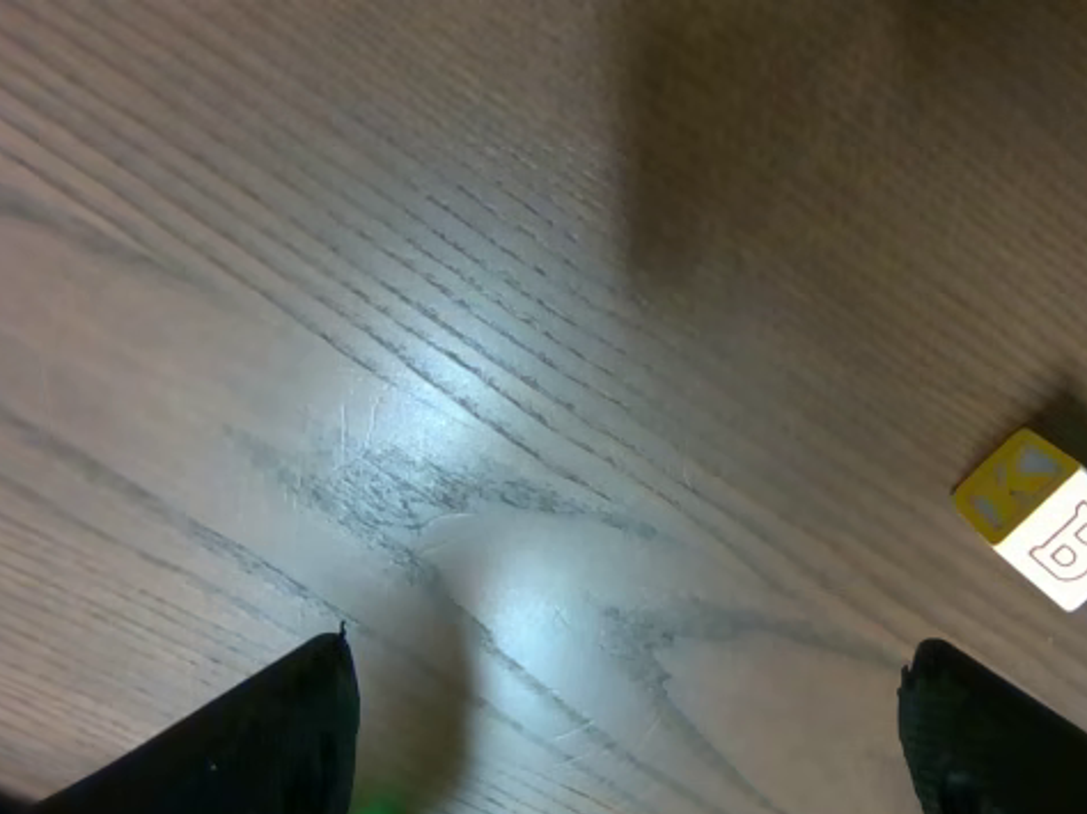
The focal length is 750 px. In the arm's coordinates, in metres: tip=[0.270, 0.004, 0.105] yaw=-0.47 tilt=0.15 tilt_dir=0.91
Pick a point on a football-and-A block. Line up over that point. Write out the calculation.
Football-and-A block: at (1035, 505)
Where the gripper would land: (615, 408)
Offset right in the image ≈ 0.104 m
Offset up in the image ≈ -0.015 m
Image right, in the arm's axes = (cos(yaw), sin(yaw)) = (cos(-0.47), sin(-0.47)) = (0.892, -0.453)
Image up, in the arm's axes = (-sin(yaw), cos(yaw)) = (0.453, 0.892)
Move = offset right · image right + offset up · image up = 0.104 · (0.892, -0.453) + (-0.015) · (0.453, 0.892) = (0.086, -0.060) m
Goal = tip + move = (0.270, 0.004) + (0.086, -0.060) = (0.356, -0.056) m
Length of the move = √(0.086² + (-0.060)²) = 0.105 m
Already lined up (within 0.02 m)? 0.105 ≥ 0.02, so no
